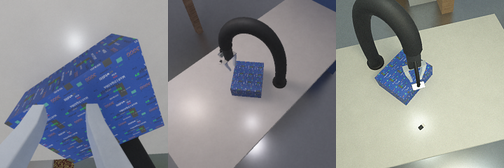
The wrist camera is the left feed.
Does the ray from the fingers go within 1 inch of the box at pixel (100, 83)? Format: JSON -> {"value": false}
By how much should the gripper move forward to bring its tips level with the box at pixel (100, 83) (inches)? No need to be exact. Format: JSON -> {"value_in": 2}
